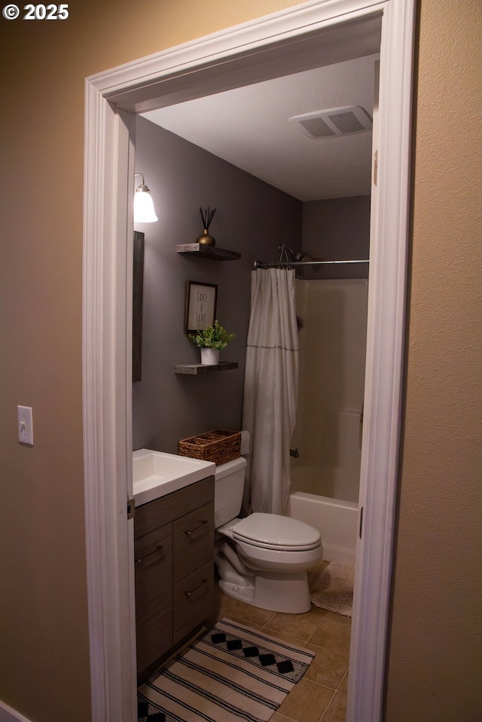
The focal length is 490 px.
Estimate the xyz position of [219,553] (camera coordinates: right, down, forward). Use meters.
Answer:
(-0.13, 1.13, 2.83)

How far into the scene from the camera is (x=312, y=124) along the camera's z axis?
2.33 m

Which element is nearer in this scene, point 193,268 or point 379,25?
point 379,25

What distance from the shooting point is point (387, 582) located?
3.04 feet

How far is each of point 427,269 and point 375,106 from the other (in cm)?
41

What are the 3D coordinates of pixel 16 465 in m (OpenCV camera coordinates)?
(-0.73, 0.34, 1.58)

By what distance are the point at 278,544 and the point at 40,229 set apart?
1.86m

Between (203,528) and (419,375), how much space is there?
170cm

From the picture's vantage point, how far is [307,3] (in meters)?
0.95

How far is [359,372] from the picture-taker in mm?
3773

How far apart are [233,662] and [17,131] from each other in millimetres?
2280

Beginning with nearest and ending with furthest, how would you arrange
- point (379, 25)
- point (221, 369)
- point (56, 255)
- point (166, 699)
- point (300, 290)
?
point (379, 25), point (56, 255), point (166, 699), point (221, 369), point (300, 290)

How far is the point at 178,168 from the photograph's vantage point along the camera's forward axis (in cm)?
255

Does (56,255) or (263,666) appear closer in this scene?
(56,255)

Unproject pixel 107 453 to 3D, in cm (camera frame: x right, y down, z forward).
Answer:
(-37, 26, 135)

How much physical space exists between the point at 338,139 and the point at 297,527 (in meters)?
2.09

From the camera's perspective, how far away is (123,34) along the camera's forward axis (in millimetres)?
1241

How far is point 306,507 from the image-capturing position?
3.24 meters

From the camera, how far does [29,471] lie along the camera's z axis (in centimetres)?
154

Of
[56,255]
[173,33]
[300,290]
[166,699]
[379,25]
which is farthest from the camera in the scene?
[300,290]

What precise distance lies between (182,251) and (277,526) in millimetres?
1578

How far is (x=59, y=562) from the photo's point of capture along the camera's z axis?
150 centimetres

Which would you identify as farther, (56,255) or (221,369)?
(221,369)
